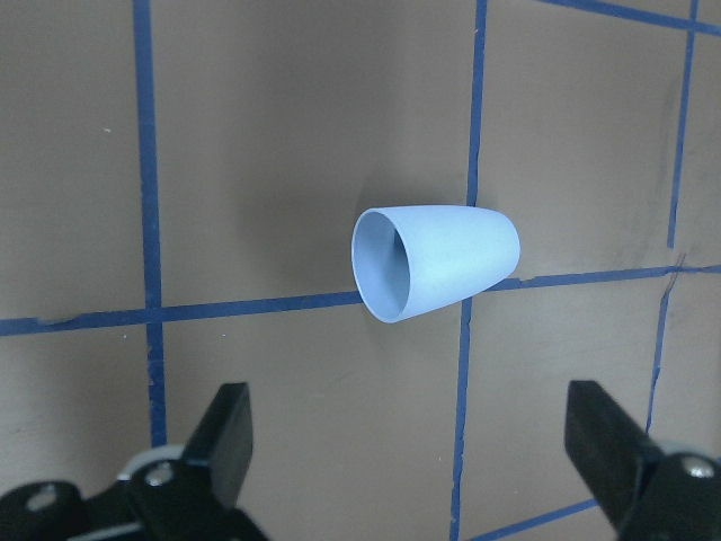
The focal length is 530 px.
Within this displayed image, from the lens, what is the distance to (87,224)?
31.7 centimetres

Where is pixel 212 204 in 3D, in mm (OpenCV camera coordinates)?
(-103, -42, 345)

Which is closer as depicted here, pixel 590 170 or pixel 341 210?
pixel 341 210

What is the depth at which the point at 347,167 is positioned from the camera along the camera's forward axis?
379 millimetres

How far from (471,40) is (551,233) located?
0.178m

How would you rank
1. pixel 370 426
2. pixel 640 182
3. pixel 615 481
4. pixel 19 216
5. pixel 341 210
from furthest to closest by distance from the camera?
pixel 640 182 > pixel 370 426 > pixel 341 210 > pixel 19 216 > pixel 615 481

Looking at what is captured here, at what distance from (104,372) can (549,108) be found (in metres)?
0.393

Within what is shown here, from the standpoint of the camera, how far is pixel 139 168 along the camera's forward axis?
324mm

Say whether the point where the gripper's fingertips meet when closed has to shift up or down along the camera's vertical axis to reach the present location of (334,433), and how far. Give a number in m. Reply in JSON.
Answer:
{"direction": "down", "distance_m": 0.088}

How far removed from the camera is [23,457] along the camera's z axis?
320mm

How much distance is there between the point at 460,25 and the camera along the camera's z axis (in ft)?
1.309

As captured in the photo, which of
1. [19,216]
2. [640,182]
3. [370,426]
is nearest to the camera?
[19,216]

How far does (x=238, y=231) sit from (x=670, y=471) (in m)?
0.299

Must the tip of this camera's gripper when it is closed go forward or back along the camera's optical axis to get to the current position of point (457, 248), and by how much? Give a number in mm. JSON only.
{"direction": "forward", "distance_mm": 183}

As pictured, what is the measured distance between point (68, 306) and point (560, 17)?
1.403ft

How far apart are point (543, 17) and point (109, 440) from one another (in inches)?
17.75

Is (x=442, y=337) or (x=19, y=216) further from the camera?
(x=442, y=337)

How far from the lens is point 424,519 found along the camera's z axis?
0.455 m

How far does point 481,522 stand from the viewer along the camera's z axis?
48.3cm

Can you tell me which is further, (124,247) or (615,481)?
(124,247)

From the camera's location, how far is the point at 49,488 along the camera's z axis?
0.318 ft

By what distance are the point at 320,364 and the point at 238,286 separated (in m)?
0.086

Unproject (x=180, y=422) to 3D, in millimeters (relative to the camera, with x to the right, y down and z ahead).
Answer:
(-128, 104, 357)

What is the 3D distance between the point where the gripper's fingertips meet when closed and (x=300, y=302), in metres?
0.229

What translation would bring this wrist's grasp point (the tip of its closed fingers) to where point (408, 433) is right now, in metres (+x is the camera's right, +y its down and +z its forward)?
(0.020, 0.097, 0.276)

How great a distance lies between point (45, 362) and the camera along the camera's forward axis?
12.53 inches

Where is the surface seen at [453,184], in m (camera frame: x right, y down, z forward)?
(0.066, -0.067, 0.417)
